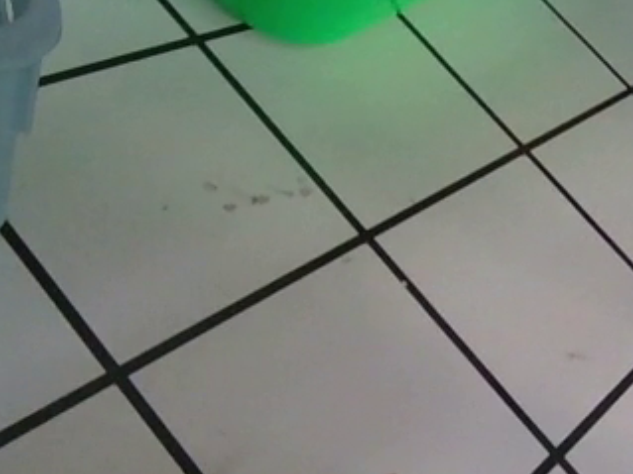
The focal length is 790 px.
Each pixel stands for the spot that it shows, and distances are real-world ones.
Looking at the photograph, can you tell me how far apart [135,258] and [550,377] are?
0.475ft

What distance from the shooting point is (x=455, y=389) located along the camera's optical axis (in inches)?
9.94

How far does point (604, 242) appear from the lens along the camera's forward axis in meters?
0.32

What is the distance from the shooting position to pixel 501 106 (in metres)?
0.35

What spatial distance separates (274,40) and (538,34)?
14.8cm

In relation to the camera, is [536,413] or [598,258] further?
[598,258]

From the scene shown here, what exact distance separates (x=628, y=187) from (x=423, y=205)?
113 mm

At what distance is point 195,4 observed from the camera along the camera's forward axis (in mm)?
317

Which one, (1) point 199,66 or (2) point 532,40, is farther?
(2) point 532,40

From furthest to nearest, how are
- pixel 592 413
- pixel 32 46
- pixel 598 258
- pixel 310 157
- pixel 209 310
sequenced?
pixel 598 258
pixel 310 157
pixel 592 413
pixel 209 310
pixel 32 46

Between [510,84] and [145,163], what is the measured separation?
17.8 centimetres

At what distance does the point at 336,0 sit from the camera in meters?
0.29

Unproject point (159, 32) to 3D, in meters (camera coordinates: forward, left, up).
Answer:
(0.303, 0.056, 0.074)

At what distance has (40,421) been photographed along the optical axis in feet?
0.68

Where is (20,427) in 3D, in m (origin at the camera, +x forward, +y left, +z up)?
(0.206, 0.074, -0.048)

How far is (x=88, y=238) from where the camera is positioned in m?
0.24

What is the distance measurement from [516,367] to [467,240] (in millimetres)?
54

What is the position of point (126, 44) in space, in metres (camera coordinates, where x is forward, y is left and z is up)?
(0.294, 0.066, 0.067)

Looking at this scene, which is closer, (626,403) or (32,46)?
(32,46)

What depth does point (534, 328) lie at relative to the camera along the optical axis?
0.28m

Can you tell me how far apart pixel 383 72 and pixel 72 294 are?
0.16m

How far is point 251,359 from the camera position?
23.6 centimetres

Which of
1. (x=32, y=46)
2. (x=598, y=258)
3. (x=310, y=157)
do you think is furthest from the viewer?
(x=598, y=258)
